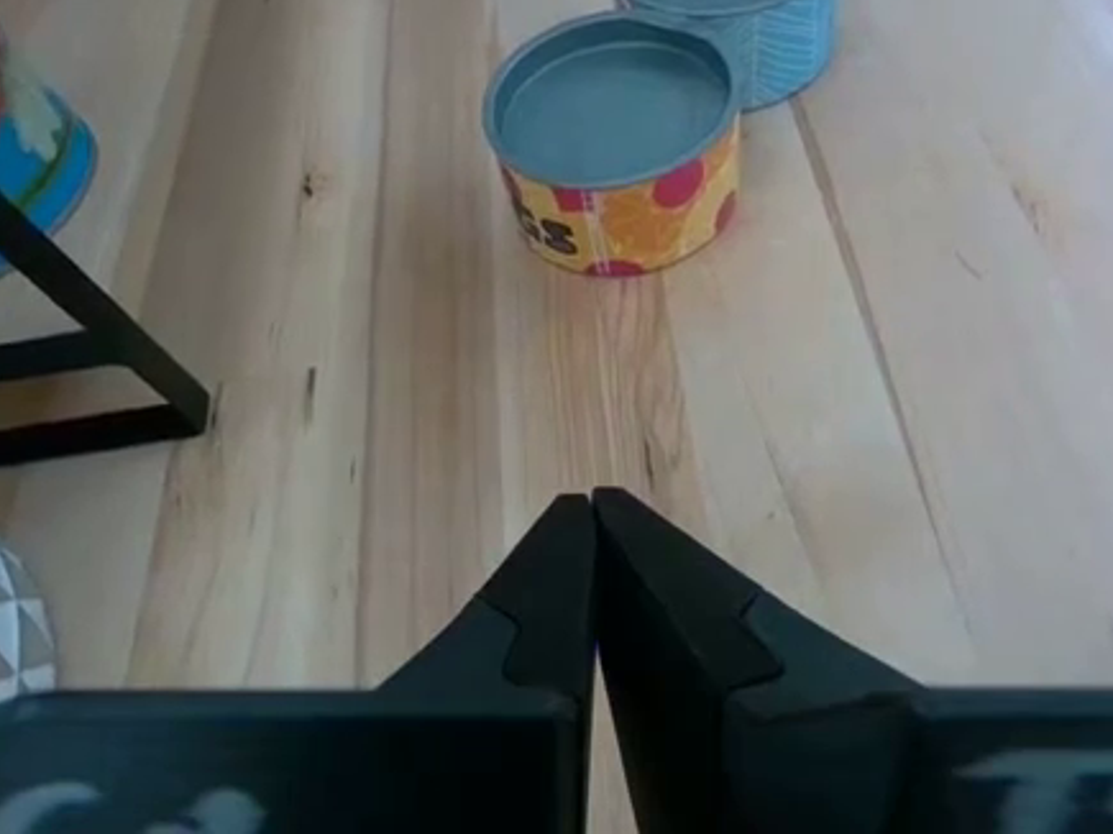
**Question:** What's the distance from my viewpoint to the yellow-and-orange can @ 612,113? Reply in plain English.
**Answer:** The range from the camera to the yellow-and-orange can @ 612,113 is 8.3 inches.

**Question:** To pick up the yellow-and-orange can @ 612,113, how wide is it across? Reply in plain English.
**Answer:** Edge to edge, the yellow-and-orange can @ 612,113 spans 2.3 inches.

